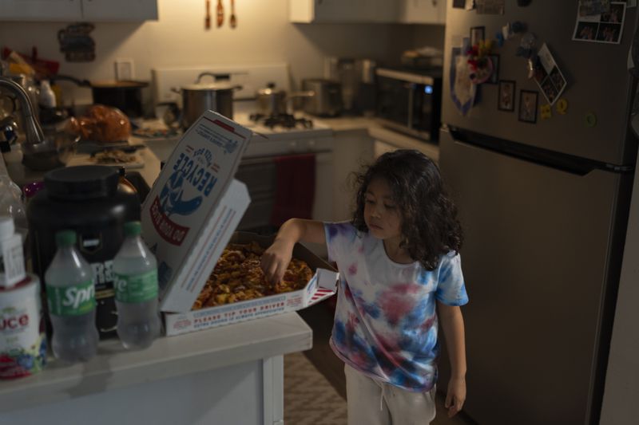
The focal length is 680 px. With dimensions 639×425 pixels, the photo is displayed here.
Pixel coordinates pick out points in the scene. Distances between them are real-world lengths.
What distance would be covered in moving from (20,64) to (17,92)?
165 cm

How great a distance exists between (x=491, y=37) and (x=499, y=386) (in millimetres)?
1160

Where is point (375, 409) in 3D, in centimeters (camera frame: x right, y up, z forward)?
(14, -49, 168)

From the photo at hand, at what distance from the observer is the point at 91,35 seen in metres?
3.49

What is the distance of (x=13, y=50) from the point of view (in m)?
3.33

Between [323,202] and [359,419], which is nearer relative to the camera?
[359,419]

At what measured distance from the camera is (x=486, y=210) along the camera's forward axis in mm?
2252

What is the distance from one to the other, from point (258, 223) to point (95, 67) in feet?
3.92

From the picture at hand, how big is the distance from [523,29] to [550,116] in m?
0.28

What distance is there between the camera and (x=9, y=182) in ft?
4.39

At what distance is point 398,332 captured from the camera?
1.61 m

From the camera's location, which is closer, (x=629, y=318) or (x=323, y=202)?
(x=629, y=318)

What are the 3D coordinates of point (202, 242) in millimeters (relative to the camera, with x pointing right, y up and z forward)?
(-170, -44, 989)

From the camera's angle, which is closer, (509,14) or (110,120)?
(509,14)

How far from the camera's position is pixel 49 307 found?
36.0 inches

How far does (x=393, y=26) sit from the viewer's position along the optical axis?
164 inches

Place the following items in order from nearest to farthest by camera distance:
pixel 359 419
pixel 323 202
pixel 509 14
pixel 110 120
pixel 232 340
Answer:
pixel 232 340 < pixel 359 419 < pixel 509 14 < pixel 110 120 < pixel 323 202

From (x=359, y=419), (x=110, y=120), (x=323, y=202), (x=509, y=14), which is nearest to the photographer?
(x=359, y=419)

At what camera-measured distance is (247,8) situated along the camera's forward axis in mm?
3777

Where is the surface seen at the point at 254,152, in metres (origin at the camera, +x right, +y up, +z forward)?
(-0.31, 0.29, 3.28)

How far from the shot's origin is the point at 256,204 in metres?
3.37

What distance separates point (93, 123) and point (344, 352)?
1563mm

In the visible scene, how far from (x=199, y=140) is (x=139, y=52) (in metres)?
2.70
